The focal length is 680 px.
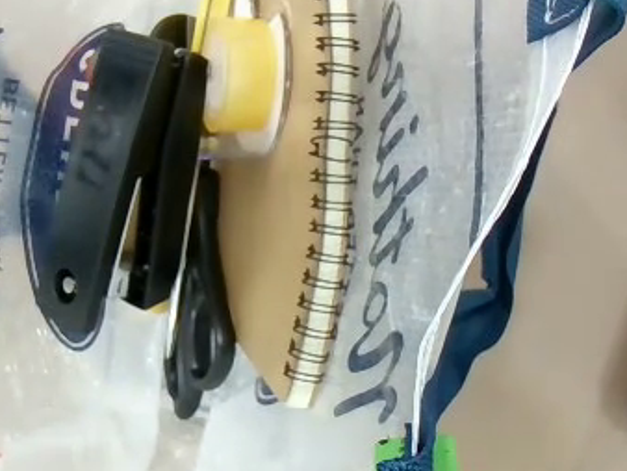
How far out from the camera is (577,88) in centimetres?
31.9

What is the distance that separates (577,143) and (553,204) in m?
0.034

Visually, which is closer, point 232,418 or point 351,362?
point 351,362

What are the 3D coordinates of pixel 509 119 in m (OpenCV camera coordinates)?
(0.035, -0.022, 0.118)

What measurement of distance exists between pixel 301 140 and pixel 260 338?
63mm

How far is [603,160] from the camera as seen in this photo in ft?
1.041

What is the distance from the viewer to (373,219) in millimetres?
159

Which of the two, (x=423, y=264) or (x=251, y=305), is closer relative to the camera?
(x=423, y=264)

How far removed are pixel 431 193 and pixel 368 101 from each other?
35 mm

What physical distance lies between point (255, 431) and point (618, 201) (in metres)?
0.215

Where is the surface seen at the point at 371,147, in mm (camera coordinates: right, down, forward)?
(14, -21, 160)

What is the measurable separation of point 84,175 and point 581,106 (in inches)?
9.50

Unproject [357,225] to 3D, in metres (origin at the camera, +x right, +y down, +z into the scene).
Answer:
(0.011, -0.003, 0.167)

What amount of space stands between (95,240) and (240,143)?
53mm

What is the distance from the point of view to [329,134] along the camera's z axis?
170mm

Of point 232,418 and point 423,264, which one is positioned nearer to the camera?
point 423,264

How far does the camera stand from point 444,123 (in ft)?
0.442

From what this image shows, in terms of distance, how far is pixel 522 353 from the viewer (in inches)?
12.70

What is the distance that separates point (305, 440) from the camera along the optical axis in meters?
0.188

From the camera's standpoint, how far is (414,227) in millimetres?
142

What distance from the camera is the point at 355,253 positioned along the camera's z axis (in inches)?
6.58
